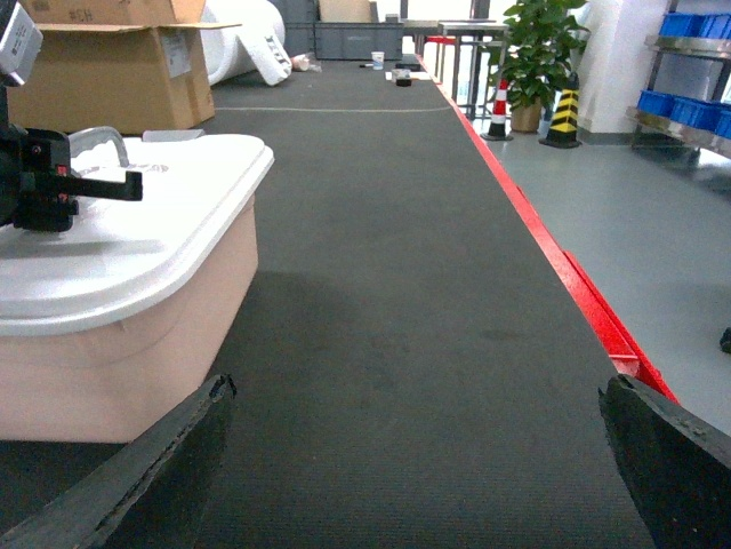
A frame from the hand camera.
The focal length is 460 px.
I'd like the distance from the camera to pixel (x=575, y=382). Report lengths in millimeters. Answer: From the viewpoint of this photo, pixel (x=575, y=382) is 408 millimeters away.
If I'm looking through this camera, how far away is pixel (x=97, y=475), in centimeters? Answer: The estimated depth of pixel (x=97, y=475) from the camera is 7.2 centimeters.
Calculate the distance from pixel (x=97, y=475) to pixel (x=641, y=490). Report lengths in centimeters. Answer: Straight-line distance, pixel (x=97, y=475) to pixel (x=641, y=490): 9.6 centimeters.
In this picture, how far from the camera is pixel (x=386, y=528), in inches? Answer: Along the camera's viewing axis, pixel (x=386, y=528) is 11.7 inches out.
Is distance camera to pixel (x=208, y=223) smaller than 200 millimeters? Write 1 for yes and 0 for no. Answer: 0
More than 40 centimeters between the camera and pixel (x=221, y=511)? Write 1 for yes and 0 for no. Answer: 0
